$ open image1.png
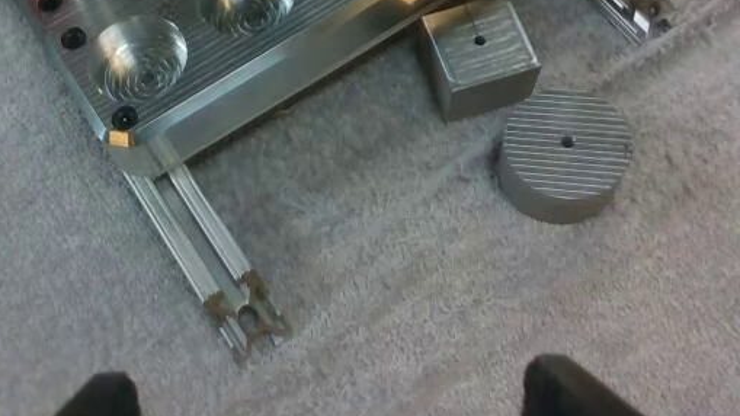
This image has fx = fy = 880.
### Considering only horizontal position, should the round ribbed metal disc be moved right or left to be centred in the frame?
left

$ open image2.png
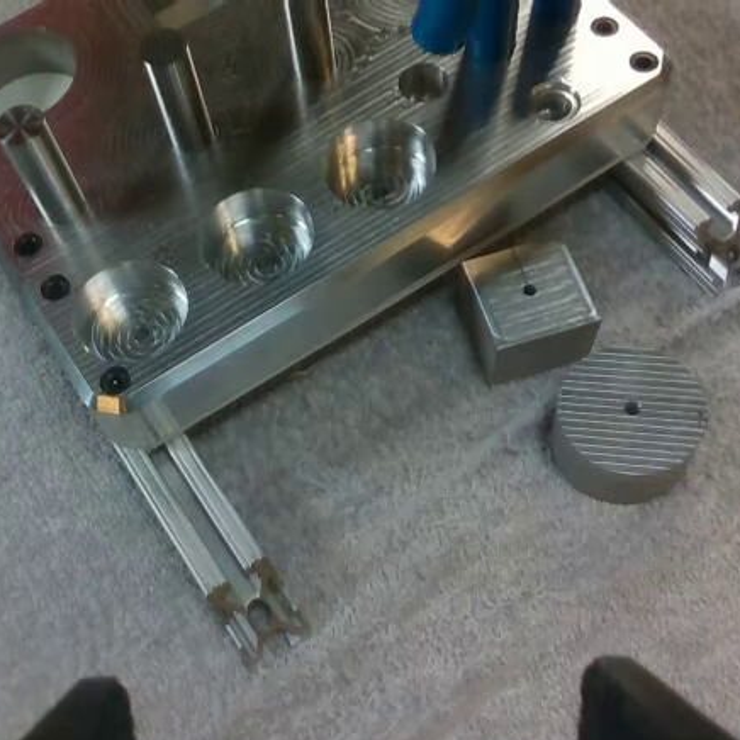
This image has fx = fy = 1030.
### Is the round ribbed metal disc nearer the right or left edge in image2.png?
right

